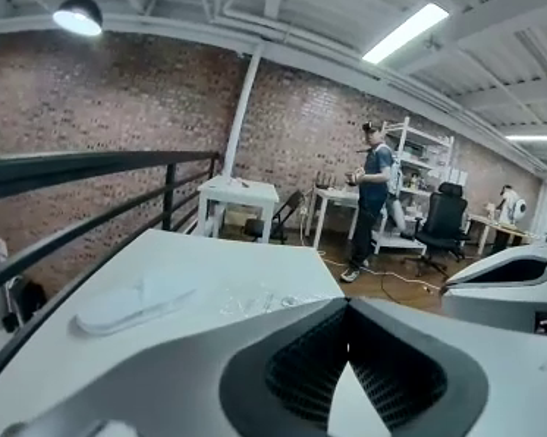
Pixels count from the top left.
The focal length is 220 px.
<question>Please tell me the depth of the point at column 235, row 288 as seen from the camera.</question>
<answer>about 55.2 centimeters</answer>
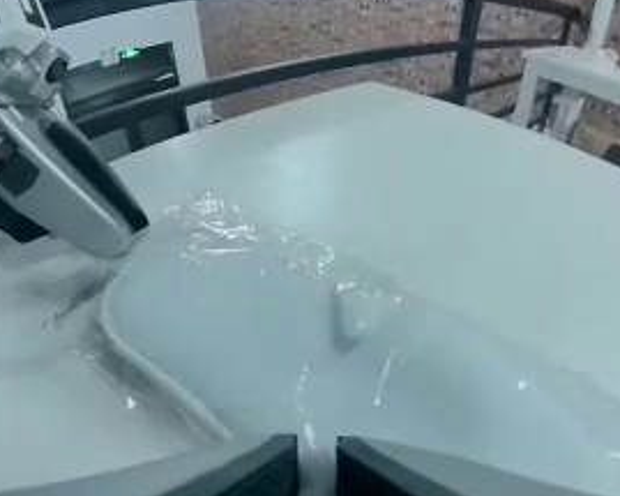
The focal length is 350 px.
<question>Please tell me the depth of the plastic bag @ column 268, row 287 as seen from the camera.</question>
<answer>about 20.1 centimeters</answer>
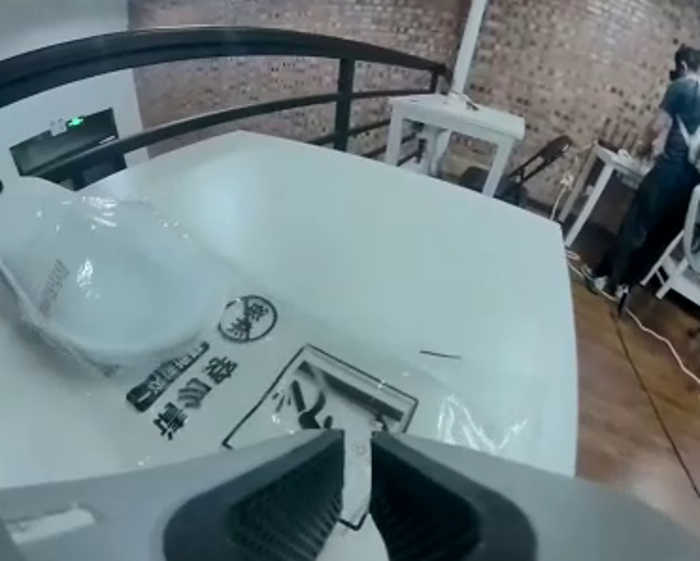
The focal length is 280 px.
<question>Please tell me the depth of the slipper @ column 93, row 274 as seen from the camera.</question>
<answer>about 20.3 centimeters</answer>
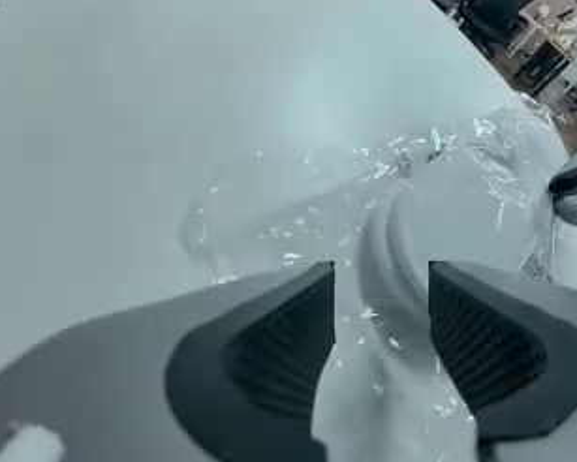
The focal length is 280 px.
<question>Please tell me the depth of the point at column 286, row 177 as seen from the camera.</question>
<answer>about 15.8 centimeters</answer>
